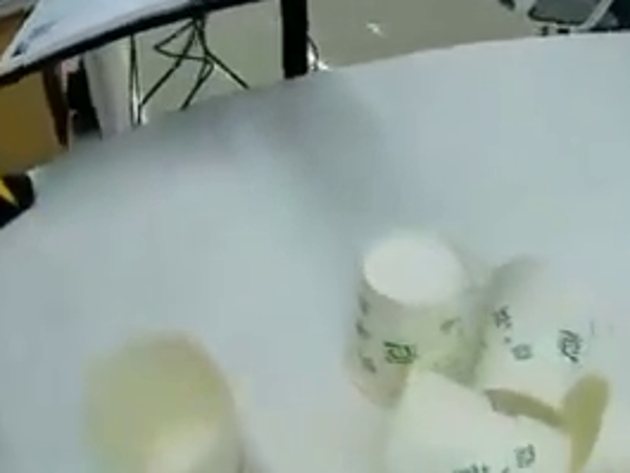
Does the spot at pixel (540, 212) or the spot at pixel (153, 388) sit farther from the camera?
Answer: the spot at pixel (540, 212)
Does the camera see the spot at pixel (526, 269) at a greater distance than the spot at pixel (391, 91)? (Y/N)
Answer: N
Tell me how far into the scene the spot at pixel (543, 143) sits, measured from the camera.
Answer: approximately 472 mm
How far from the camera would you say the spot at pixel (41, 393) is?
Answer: approximately 294 mm
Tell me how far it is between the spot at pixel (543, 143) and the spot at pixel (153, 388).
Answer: approximately 440 mm
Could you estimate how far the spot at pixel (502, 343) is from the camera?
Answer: approximately 241 mm
